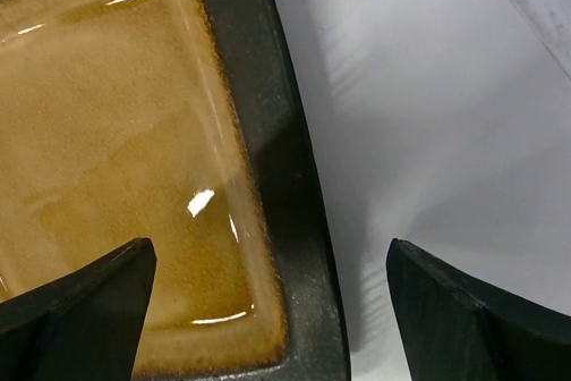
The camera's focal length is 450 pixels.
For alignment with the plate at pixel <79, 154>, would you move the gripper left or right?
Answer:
Left.
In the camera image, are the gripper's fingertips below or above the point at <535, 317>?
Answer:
Above.
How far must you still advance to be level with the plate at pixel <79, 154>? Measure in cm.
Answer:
4.4 centimetres.
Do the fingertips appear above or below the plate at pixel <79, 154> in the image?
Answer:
Below.
